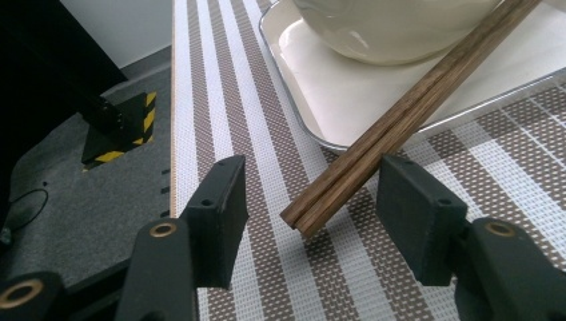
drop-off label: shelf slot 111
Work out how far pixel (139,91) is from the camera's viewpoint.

Roughly 136 cm

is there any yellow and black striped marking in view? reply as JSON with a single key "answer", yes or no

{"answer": "yes"}

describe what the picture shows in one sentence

A pair of dark gripper fingers is around the ends of wooden chopsticks that rest across a cream tray with a bowl on it, on a striped cloth or mat.

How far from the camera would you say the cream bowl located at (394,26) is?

Roughly 12 cm

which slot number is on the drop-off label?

Slot 111

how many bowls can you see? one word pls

One

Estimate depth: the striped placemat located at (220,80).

Roughly 20 cm

